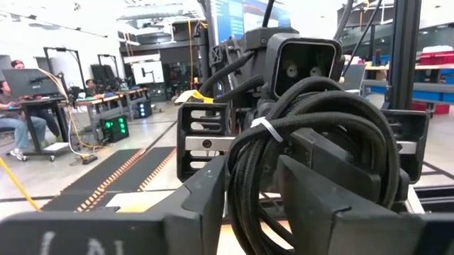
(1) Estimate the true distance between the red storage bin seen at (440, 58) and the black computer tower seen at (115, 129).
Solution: roughly 5.486 meters
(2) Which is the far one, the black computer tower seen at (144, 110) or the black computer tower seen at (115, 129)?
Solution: The black computer tower seen at (144, 110).
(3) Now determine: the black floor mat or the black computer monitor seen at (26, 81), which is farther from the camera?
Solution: Looks like the black computer monitor.
